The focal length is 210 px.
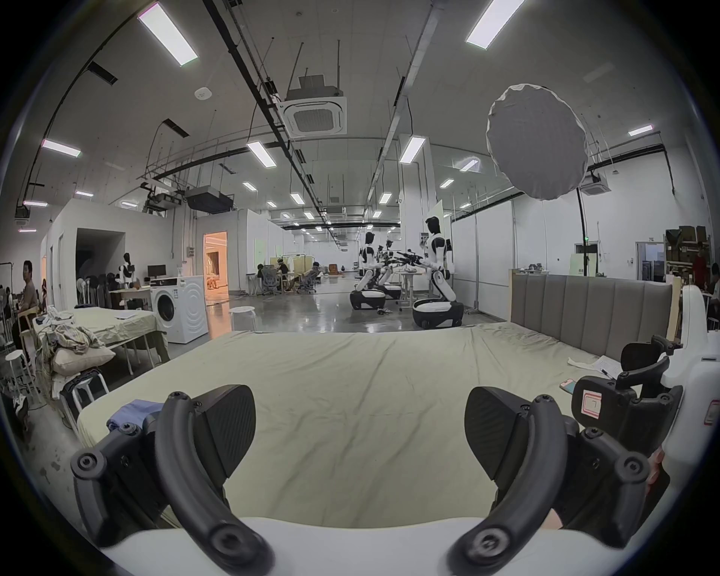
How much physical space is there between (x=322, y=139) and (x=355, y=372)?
7.58 meters

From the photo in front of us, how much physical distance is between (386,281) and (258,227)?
5478mm

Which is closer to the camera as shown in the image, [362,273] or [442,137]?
[362,273]

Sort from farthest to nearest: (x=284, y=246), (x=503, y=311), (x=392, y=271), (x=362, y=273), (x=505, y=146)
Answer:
(x=284, y=246), (x=392, y=271), (x=362, y=273), (x=503, y=311), (x=505, y=146)

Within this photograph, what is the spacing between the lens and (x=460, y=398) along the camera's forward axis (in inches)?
20.85

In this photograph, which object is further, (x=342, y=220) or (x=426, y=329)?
(x=342, y=220)

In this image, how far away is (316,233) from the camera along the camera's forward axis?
27.710 ft

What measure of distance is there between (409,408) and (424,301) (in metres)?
2.63

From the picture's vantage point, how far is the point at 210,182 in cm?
613.0

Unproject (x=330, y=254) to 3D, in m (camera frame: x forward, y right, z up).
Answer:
(8.548, -1.187, 1.406)

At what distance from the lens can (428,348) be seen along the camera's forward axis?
963mm

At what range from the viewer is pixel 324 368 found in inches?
30.59

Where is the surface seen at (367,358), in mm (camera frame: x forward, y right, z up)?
(878, 31, -298)

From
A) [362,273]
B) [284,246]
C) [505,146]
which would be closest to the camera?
[505,146]

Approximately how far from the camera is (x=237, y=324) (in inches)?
79.00

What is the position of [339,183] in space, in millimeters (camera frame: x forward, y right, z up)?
(8664, -924, 4680)

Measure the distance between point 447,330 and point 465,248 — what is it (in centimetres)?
325.1

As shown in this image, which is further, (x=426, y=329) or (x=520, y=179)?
(x=426, y=329)

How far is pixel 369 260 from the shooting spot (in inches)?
164.58

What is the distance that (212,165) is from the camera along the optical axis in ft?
19.40

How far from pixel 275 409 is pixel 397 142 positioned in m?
7.97

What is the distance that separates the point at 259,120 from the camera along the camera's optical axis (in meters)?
4.13

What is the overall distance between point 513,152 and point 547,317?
1.16 metres
